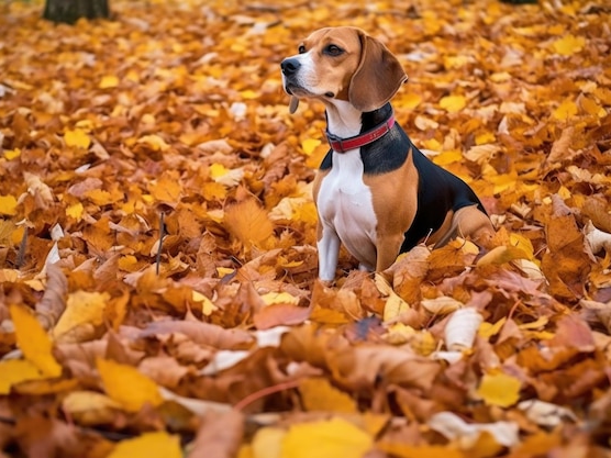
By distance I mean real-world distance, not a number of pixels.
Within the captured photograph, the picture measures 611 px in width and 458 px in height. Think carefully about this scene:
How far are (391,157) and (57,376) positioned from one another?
199 cm

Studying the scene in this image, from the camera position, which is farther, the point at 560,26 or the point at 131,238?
the point at 560,26

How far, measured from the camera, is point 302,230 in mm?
4172

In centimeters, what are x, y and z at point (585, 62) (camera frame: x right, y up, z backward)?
(242, 144, -604)

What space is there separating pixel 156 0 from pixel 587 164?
8.76m

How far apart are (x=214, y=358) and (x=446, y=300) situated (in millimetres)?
984

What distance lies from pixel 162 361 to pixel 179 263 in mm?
1383

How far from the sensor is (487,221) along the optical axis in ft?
11.9

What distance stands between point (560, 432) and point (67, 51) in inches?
312

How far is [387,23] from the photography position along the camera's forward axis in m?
8.01

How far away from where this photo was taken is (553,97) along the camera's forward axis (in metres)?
5.44

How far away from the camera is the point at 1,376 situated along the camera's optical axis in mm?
1960

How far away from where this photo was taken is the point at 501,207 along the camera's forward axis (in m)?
4.18

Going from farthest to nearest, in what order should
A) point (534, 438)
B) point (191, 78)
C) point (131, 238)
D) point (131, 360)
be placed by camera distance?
point (191, 78) > point (131, 238) > point (131, 360) > point (534, 438)

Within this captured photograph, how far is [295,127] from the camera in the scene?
5555mm

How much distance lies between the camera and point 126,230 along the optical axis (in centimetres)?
387

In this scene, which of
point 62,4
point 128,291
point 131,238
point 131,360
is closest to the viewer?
point 131,360

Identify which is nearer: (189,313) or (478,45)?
(189,313)

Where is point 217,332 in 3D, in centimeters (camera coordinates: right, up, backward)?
(-28, -33, -224)

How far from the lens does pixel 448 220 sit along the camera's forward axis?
379cm

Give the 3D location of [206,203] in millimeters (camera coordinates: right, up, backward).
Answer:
(-626, 159, -4386)

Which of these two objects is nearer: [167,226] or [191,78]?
[167,226]

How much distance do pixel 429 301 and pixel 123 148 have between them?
335 cm
